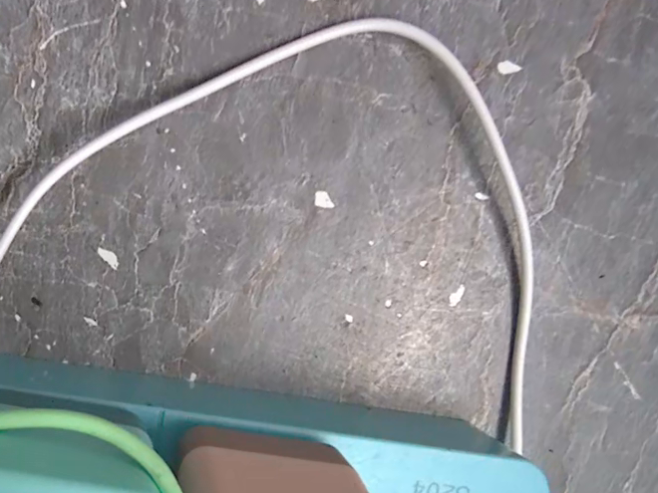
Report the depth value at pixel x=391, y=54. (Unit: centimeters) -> 19.9 centimeters.
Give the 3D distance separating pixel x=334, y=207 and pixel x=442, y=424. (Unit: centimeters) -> 6.5 centimeters.
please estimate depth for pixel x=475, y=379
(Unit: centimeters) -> 21.4 centimeters.
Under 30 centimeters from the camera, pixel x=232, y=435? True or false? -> True.
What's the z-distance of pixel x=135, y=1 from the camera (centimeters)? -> 17.4 centimeters.
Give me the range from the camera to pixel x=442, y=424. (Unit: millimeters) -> 203 millimeters.
